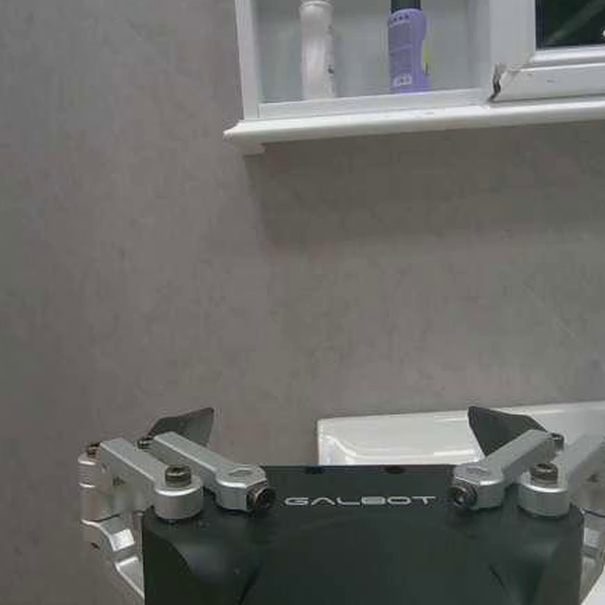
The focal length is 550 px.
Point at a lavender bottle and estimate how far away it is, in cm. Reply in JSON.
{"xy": [409, 49], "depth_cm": 60.2}
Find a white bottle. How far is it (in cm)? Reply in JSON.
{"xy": [316, 7], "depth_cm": 61.6}
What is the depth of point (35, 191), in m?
0.724
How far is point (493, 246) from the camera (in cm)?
71.3
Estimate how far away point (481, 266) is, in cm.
71.7
